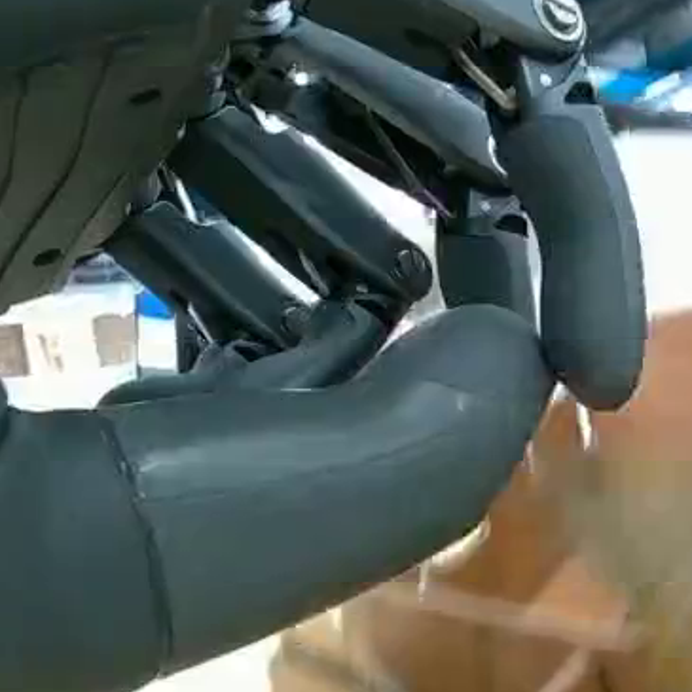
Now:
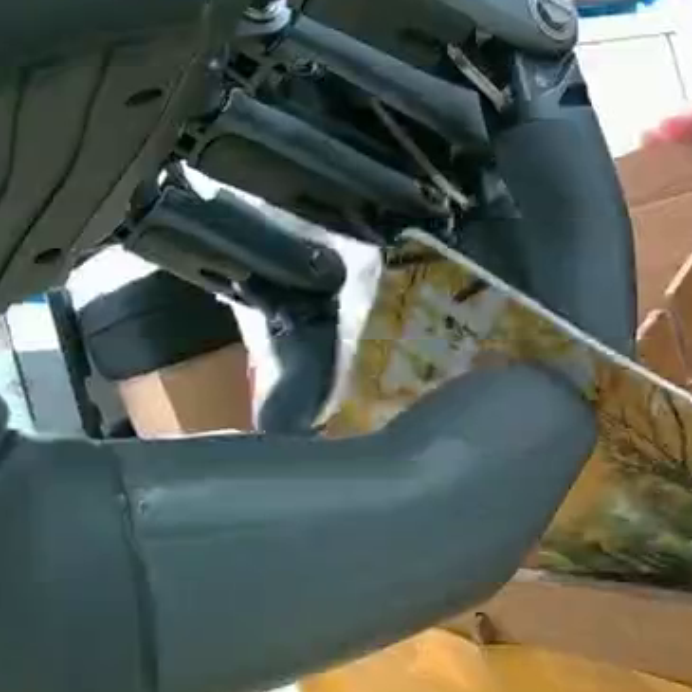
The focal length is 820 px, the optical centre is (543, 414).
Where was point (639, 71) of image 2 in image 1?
out of view
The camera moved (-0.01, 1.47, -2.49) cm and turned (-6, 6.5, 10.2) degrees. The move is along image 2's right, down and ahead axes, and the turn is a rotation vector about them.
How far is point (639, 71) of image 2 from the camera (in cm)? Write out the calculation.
Match in image 1: out of view, so can't triangulate
Depth ≈ 55.1 cm
